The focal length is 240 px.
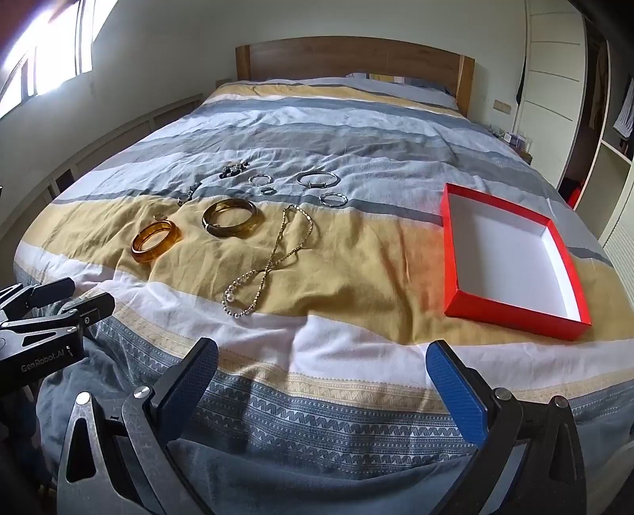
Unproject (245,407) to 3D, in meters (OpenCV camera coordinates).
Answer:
(-0.058, 0.103, 0.156)

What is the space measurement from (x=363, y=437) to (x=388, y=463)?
3.0 cm

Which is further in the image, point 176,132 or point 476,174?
point 176,132

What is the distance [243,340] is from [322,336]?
65mm

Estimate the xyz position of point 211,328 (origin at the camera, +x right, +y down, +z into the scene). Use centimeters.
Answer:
(-9.5, 5.0, 18.9)

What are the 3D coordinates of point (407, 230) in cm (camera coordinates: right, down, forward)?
(10.6, -4.9, 29.1)

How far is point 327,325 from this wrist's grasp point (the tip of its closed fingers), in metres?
0.070

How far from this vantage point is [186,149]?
0.534 m

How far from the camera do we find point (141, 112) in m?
1.118

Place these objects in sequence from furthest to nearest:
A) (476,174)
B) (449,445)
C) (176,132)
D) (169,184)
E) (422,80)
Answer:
(422,80) > (176,132) > (476,174) > (169,184) > (449,445)

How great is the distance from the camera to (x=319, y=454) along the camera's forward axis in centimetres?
13.4

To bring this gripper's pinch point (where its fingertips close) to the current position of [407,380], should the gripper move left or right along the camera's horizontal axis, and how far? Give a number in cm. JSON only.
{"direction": "right", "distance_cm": 6.0}

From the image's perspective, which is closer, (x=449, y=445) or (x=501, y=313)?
(x=449, y=445)

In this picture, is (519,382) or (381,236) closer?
(519,382)

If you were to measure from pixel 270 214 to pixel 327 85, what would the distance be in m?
1.419

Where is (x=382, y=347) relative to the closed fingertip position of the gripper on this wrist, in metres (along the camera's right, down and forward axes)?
(0.046, 0.024, 0.051)

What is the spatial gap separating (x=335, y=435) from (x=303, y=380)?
0.049m

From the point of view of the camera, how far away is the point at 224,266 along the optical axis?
0.238m

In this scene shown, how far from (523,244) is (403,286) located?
0.779 feet

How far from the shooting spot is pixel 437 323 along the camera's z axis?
0.679 feet

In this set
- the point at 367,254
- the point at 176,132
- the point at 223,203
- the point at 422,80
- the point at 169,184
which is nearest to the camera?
the point at 367,254

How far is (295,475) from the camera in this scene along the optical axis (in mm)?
121

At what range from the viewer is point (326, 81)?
4.076 feet

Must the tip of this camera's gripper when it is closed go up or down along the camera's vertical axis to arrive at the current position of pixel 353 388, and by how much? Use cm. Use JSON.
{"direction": "down", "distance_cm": 4.8}

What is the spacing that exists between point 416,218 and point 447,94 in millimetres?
1713

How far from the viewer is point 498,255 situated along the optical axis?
267mm

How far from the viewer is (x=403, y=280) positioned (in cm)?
23.7
